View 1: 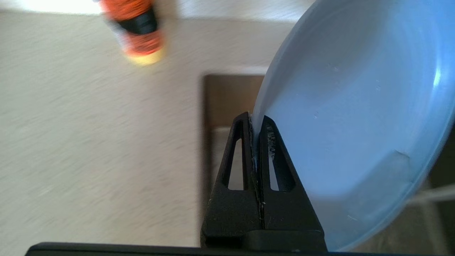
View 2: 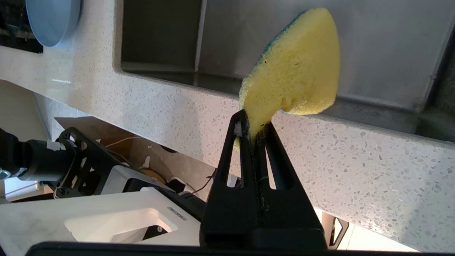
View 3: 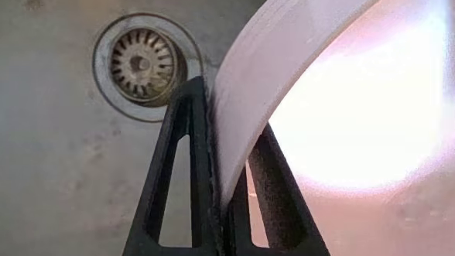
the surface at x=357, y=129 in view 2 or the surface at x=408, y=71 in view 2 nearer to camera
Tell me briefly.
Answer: the surface at x=357, y=129 in view 2
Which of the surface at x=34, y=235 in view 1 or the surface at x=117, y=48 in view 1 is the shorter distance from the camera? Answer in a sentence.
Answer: It's the surface at x=34, y=235 in view 1.
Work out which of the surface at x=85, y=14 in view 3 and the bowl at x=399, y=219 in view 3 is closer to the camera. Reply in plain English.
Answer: The bowl at x=399, y=219 in view 3, by the look of it.
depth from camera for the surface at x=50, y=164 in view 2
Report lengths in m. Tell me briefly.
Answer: Maybe 0.470 metres.
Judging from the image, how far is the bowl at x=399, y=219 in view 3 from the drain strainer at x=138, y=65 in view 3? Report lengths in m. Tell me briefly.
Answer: About 0.365 metres, straight-line.
